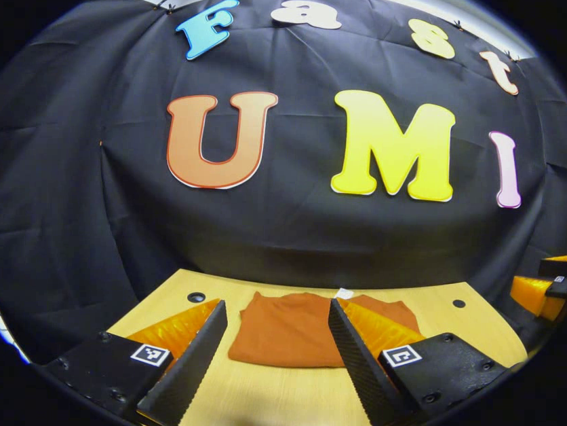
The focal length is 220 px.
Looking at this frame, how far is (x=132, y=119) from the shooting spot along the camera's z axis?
1.434ft

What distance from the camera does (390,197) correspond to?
47.6 centimetres

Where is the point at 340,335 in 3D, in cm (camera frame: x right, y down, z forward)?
(3.8, 9.1, 11.8)

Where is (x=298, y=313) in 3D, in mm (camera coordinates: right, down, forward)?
(38, 293, 503)

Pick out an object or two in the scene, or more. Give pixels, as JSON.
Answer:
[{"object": "rust-orange garment", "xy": [285, 336]}, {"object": "wooden table", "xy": [272, 406]}]

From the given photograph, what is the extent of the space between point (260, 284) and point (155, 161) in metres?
0.506

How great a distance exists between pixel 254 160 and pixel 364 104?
293mm

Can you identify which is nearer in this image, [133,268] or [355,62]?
[355,62]

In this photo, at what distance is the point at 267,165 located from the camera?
488 mm

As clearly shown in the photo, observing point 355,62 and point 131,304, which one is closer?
point 355,62

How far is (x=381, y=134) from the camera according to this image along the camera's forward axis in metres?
0.425

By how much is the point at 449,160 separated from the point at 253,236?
1.856 feet

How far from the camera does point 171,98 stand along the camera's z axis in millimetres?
435

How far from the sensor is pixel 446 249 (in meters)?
0.511

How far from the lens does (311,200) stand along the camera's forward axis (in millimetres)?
505

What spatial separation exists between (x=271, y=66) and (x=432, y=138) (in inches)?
16.57

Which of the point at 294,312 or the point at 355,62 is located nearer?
the point at 355,62

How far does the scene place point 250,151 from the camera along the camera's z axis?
1.564ft
